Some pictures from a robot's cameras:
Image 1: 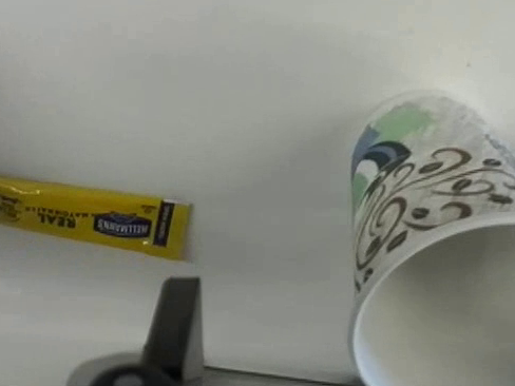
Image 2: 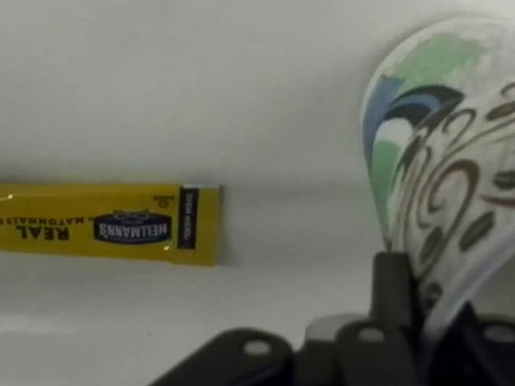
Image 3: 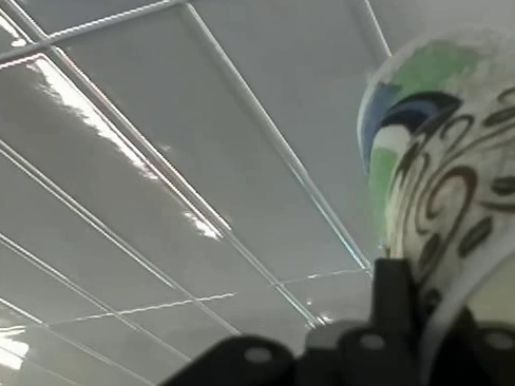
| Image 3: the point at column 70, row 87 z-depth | 0.552 metres. |
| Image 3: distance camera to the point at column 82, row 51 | 0.521 metres. |
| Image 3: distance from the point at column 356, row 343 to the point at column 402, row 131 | 0.081 metres. |
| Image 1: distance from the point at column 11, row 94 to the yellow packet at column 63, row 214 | 0.058 metres. |
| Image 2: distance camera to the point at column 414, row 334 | 0.139 metres. |
